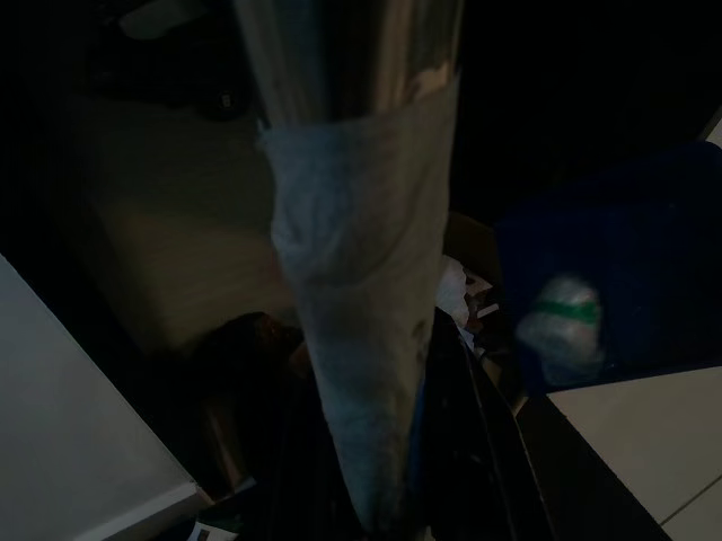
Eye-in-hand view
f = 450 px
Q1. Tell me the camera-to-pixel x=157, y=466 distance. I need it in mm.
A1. 525

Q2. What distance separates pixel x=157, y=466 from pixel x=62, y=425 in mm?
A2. 159

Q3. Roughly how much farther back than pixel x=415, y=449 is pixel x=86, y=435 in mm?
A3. 360

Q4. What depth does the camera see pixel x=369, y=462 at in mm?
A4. 60

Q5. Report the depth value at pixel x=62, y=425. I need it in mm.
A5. 396

